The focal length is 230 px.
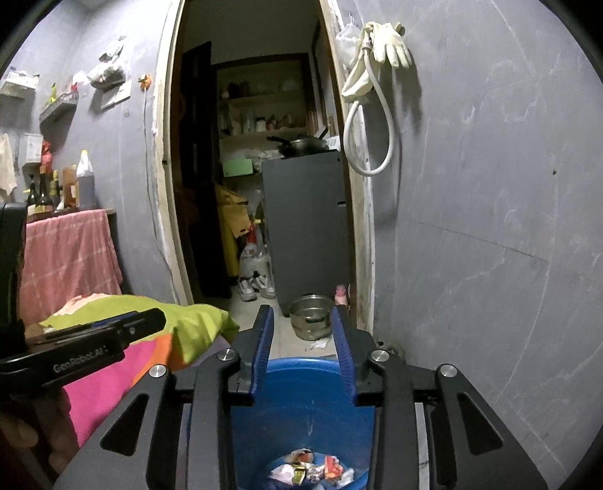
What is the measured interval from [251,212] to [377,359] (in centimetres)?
181.4

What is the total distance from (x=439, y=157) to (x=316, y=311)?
850 millimetres

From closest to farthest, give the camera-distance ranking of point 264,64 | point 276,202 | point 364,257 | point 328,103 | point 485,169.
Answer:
point 485,169 → point 364,257 → point 276,202 → point 328,103 → point 264,64

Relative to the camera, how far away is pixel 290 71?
1.706 m

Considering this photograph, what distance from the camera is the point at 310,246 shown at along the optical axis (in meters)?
1.168

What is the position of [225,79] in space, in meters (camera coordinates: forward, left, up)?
(1.676, 0.696, 1.637)

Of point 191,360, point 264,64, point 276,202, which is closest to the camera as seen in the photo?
point 191,360

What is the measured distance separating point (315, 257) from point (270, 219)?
0.294 m

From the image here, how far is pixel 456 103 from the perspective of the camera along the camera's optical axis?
343mm

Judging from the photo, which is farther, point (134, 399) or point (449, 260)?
point (449, 260)

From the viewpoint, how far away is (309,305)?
1.123 m

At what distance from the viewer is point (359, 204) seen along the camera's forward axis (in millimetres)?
794

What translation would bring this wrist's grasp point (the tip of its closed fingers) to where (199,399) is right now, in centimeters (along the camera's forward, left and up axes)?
(-7.4, 3.1, -0.8)

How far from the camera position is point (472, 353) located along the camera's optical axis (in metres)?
0.396

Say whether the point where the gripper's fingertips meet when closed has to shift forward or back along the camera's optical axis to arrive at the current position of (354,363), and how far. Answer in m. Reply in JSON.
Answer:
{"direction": "back", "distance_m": 0.054}

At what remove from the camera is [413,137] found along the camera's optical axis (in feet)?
1.833

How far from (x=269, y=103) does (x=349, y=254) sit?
65.35 inches

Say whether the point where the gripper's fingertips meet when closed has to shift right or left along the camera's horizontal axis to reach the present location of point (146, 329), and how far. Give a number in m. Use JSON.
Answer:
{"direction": "left", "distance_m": 0.110}

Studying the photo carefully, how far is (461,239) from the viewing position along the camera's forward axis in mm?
440

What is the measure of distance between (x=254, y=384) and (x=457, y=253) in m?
0.559

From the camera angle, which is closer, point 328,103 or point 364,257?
point 364,257

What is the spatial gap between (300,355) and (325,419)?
606 millimetres

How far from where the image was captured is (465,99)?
312 millimetres

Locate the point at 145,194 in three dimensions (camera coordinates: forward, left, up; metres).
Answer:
(0.694, 0.561, 0.208)

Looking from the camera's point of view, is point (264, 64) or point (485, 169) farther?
point (264, 64)

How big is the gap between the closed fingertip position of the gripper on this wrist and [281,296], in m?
1.108

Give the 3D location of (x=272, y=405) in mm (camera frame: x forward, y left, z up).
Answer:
(355, 49, -281)
